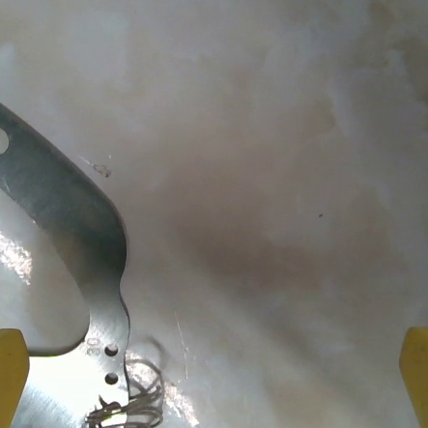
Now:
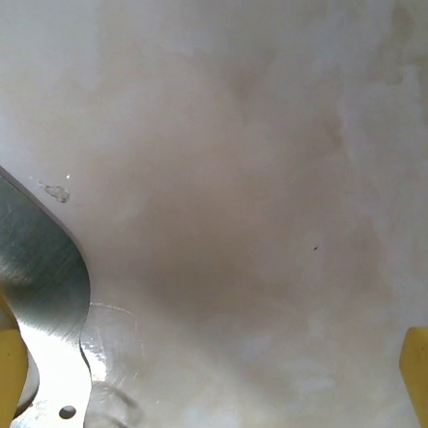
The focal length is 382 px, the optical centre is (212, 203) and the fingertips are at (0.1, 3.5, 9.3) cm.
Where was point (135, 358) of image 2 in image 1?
[166, 307]
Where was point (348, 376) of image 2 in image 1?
[367, 340]
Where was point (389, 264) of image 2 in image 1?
[398, 232]
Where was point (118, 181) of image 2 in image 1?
[147, 159]
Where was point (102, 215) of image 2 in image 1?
[135, 187]
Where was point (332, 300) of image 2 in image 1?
[343, 266]
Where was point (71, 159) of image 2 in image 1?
[112, 143]
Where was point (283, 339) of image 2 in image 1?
[298, 300]
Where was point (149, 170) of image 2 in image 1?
[170, 149]
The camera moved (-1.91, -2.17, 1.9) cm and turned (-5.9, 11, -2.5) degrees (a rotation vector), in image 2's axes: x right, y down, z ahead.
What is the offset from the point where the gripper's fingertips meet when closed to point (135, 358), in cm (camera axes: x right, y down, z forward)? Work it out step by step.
Match in image 1: (166, 307)
Lens distortion: small
Without the rotation = (166, 307) rotated by (5.9, -11, 2.5) degrees = (87, 265)
Disparity in y = 265 - 358 = -93 px
Pixels from centre = 265 - 203 = 62 px
Depth = (focal length * move down - pixels from centre * move ahead) / disparity = (382 * (-2.17) - 62 * 1.9) / (-93) = (-828.94 - 117.8) / (-93) = -946.74 / (-93) = 10.2 cm
Right of the camera = (x - centre x) * depth / focal length = (135 - 212) * 10.2 / 382 = -2.1 cm
Down from the camera = (y - centre y) * depth / focal length = (358 - 203) * 10.2 / 382 = 4.1 cm
Offset = (right, down, depth) - fingertips = (-2.1, 4.1, 10.2) - (0.1, 3.5, 9.3) = (-2.2, 0.6, 0.9) cm
If I closed now, would that point be between the fingertips? maybe
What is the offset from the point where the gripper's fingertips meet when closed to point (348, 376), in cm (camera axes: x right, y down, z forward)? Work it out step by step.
Match in image 1: (367, 340)
Lens distortion: small
Without the rotation = (367, 340) rotated by (5.9, -11, 2.5) degrees = (279, 295)
Disparity in y = 295 - 376 = -81 px
Pixels from centre = 295 - 203 = 92 px
Depth = (focal length * move down - pixels from centre * move ahead) / disparity = (382 * (-2.17) - 92 * 1.9) / (-81) = (-828.94 - 174.8) / (-81) = -1003.74 / (-81) = 12.4 cm
Right of the camera = (x - centre x) * depth / focal length = (348 - 212) * 12.4 / 382 = 4.4 cm
Down from the camera = (y - centre y) * depth / focal length = (376 - 203) * 12.4 / 382 = 5.6 cm
Offset = (right, down, depth) - fingertips = (4.4, 5.6, 12.4) - (0.1, 3.5, 9.3) = (4.3, 2.1, 3.1) cm
If I closed now, would that point be between the fingertips? no
